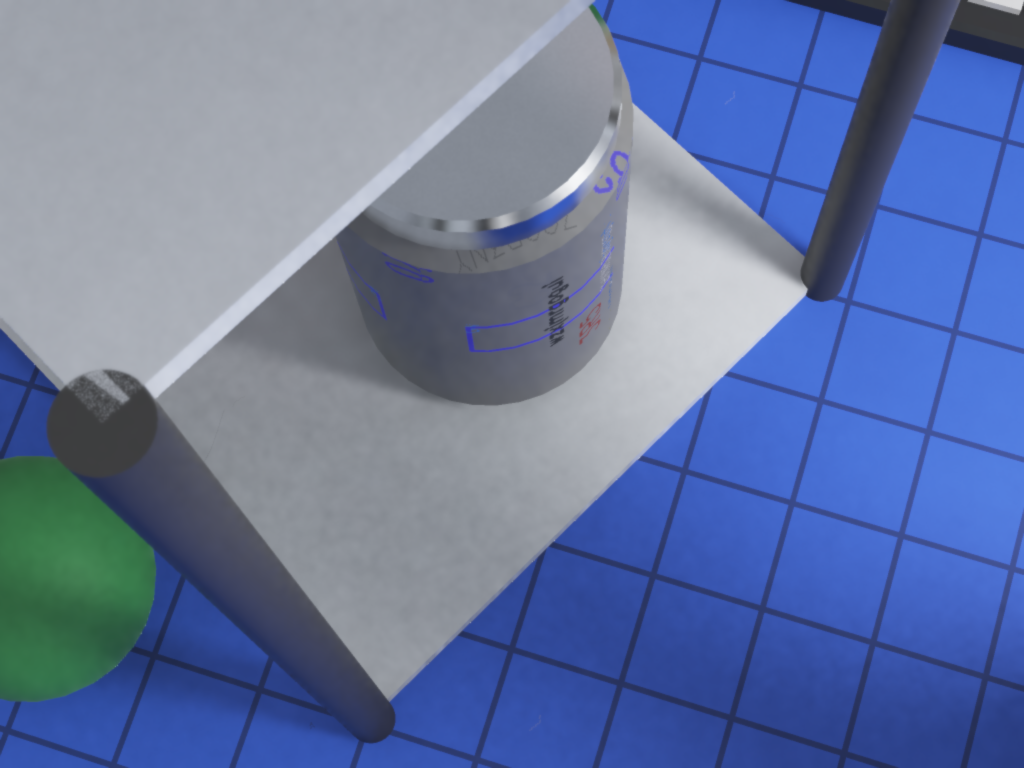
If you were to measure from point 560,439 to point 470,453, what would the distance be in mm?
27

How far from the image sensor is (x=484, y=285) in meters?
0.432

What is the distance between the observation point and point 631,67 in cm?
57.2

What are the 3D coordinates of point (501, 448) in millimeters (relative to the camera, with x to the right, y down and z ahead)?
(-3, 19, 531)

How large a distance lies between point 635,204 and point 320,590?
15.0 centimetres

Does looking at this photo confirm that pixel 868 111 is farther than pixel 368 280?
No

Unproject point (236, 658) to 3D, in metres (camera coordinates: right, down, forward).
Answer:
(-0.079, 0.079, 0.521)

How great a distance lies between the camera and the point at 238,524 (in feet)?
0.899

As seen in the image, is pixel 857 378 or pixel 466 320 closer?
pixel 466 320

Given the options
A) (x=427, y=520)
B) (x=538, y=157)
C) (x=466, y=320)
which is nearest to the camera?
(x=538, y=157)

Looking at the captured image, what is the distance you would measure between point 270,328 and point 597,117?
0.166m

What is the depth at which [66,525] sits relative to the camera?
471mm

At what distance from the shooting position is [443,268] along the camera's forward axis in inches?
16.69

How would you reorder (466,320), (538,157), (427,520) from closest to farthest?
1. (538,157)
2. (466,320)
3. (427,520)

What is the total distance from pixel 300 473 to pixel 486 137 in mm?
154

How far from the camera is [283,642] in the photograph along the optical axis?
0.343 meters

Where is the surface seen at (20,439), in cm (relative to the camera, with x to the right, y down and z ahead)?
(-14.7, 1.7, 54.3)

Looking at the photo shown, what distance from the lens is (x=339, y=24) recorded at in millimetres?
236

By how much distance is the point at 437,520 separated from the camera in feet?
1.723

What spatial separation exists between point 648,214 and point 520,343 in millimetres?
92

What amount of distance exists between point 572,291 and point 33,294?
0.808 feet

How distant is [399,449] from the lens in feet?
1.744

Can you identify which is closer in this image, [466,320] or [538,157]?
[538,157]
